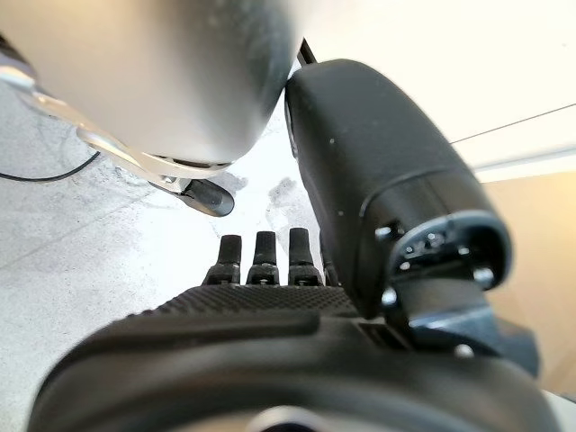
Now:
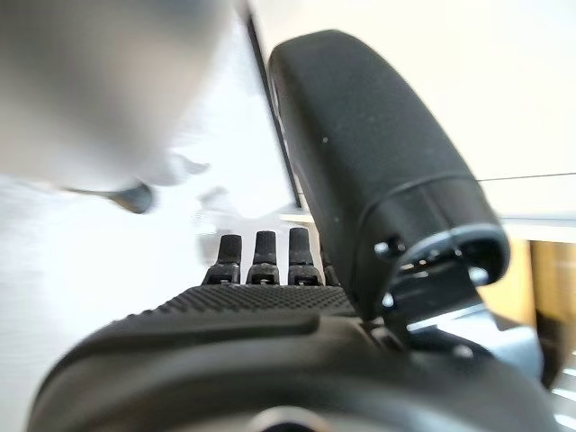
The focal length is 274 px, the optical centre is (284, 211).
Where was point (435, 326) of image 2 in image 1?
moved
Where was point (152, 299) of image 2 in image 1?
hidden
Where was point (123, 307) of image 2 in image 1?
hidden
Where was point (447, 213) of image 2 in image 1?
on the gripper
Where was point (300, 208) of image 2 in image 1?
hidden
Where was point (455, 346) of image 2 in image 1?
on the gripper
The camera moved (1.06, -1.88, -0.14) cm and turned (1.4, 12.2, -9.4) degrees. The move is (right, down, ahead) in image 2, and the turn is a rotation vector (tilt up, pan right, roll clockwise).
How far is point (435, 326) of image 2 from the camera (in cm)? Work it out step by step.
Match in image 1: it moved, so can't triangulate
Depth by eye ≈ 5.4 cm
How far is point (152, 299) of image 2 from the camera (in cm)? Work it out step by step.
Match in image 1: hidden, so can't triangulate
Depth by eye ≈ 54.5 cm
